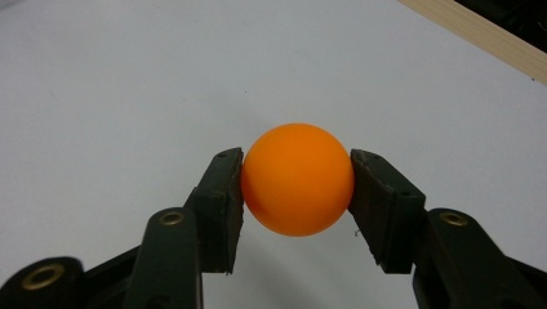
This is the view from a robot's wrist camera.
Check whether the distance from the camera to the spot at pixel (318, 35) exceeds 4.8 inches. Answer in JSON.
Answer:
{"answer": true}
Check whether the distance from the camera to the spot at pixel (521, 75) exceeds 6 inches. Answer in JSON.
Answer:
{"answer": true}
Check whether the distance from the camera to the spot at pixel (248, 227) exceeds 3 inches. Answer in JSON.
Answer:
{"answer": true}
